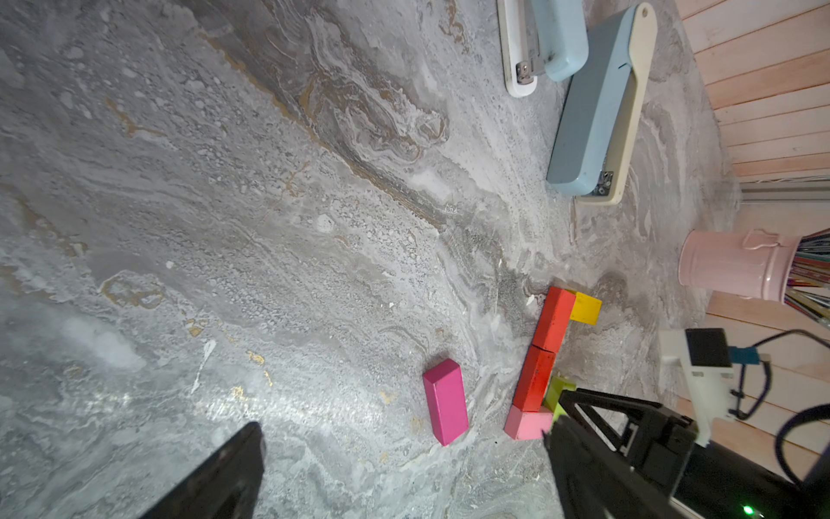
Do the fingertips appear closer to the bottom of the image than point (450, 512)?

no

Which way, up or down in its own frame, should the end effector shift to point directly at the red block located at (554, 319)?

down

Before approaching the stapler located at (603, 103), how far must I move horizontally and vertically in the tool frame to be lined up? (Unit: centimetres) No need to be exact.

right by 16 cm and up by 9 cm

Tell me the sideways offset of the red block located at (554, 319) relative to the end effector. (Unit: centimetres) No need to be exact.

right by 14 cm

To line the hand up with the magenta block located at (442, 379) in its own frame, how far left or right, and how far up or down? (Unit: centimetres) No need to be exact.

right by 3 cm and down by 8 cm

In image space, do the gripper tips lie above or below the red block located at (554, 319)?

below

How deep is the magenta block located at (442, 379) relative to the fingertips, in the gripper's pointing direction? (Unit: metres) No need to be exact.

approximately 0.10 m

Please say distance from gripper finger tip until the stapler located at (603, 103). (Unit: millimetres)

approximately 276 mm

